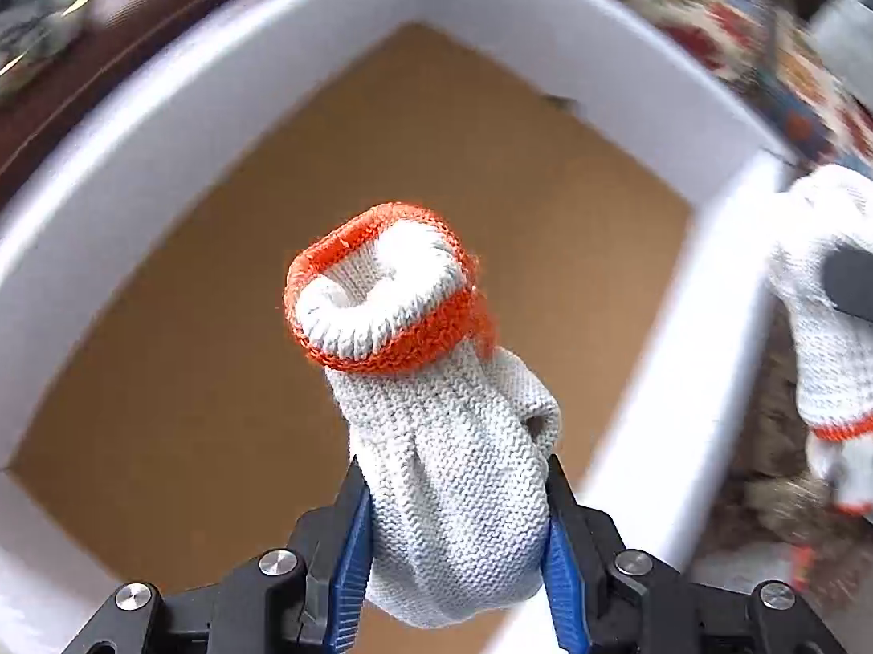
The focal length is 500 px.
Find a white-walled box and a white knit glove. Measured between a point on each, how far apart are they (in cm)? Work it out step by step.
White-walled box: pixel (157, 108), depth ~ 18.2 cm
White knit glove: pixel (438, 421), depth ~ 9.8 cm
Difference in the image plane ~ 18.3 cm
Depth difference = 18.2 - 9.8 = 8.4 cm
Total distance = sqrt(difference in the image plane**2 + depth difference**2) = sqrt(18.3**2 + 8.4**2) = 20.1 cm
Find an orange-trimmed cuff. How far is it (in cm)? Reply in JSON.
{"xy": [382, 289], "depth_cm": 10.0}
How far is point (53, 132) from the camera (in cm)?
36.1
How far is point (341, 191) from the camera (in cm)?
29.7
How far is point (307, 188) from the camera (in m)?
0.292
